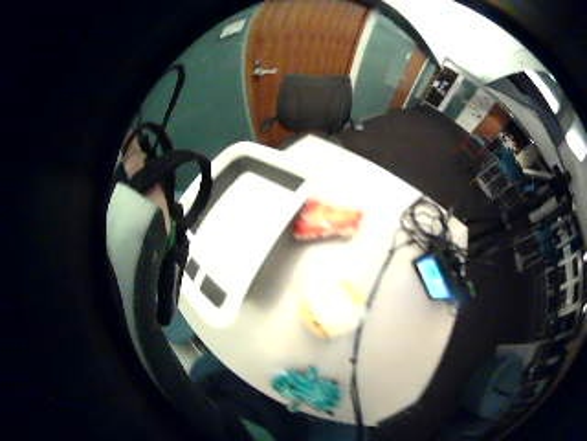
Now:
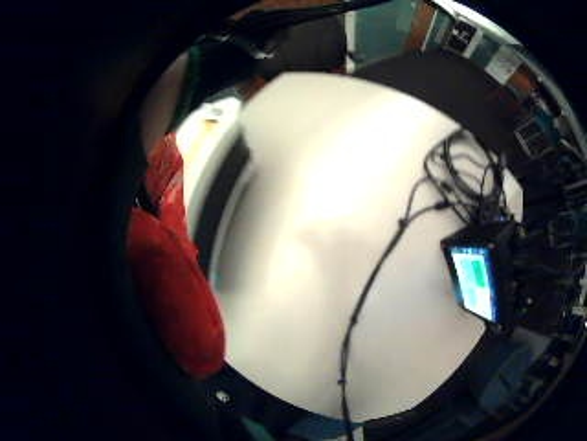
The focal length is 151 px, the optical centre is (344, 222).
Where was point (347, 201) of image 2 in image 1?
[358, 241]
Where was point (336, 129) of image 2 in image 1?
[348, 197]
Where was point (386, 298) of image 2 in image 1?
[384, 295]
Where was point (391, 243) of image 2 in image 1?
[385, 263]
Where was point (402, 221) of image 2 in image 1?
[391, 250]
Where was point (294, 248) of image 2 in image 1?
[328, 269]
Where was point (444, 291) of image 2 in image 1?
[420, 290]
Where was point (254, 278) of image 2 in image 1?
[298, 289]
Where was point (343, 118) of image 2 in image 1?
[352, 189]
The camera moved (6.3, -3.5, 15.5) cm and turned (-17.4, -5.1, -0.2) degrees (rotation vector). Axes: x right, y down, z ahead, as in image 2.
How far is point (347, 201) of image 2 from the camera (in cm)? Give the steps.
In image 1: (358, 241)
Lens distortion: small
Corrected for the turn = (358, 241) rotated by (17.4, 5.1, 0.2) degrees = (372, 195)
Shift in x = 372 − 347 = 25 px
Pixels from centre = 372 − 344 = 28 px
Depth = (focal length × move right − pixels from centre × move ahead) ÷ shift = (151 × 6.3 − 28 × 15.5) ÷ 25 = (951.3 − 434) ÷ 25 = 517.3 ÷ 25 = 20.7 cm
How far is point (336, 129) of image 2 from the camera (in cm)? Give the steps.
In image 1: (348, 197)
Lens distortion: too large to triangulate
Depth by eye ≈ 23.0 cm
